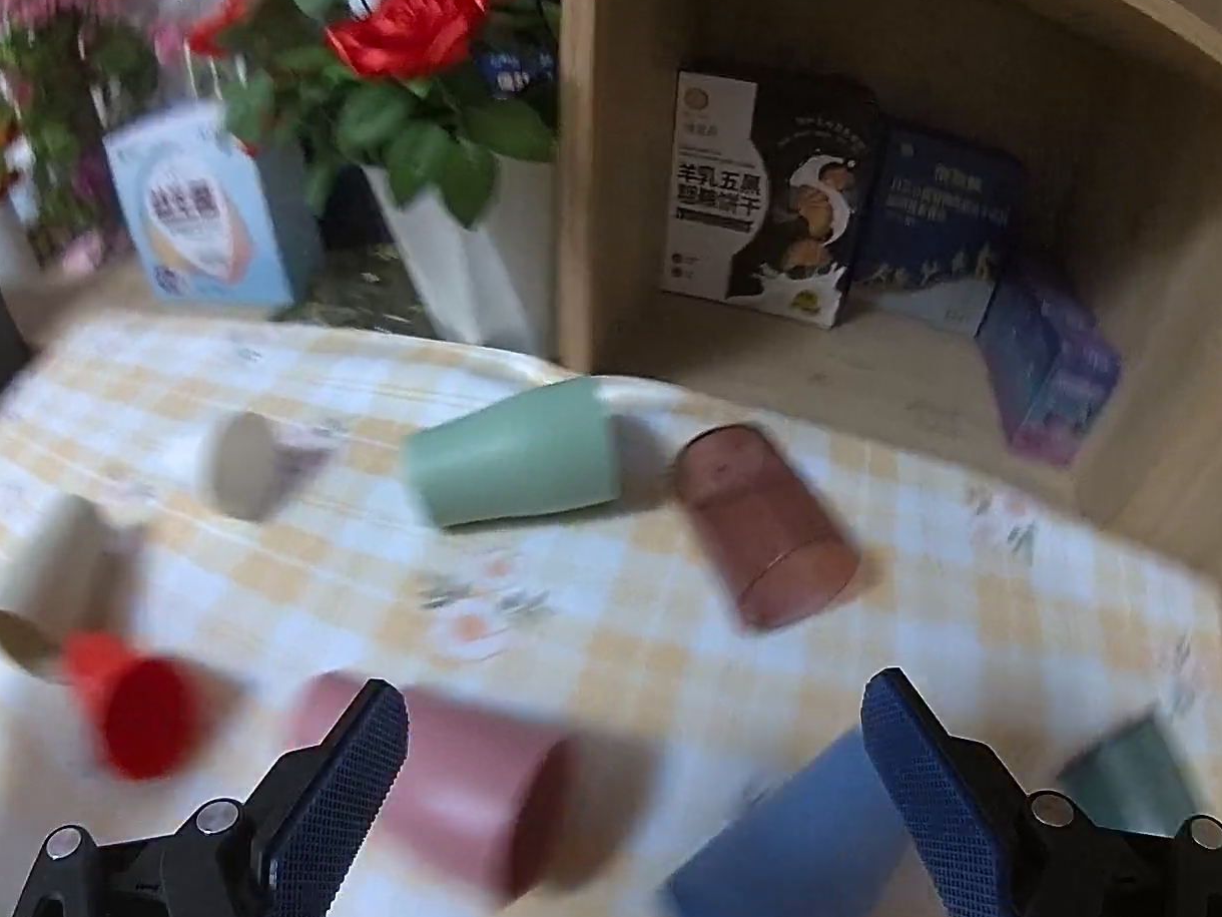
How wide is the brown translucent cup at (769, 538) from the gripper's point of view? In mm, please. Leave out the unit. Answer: 64
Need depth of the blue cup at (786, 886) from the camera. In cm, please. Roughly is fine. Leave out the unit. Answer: 17
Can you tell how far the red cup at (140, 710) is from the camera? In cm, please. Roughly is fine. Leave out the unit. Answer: 22
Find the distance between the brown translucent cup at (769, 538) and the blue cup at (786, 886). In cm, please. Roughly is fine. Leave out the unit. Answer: 16
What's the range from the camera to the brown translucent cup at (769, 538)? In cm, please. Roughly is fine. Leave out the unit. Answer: 29
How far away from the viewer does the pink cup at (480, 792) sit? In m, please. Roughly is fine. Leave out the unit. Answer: 0.19
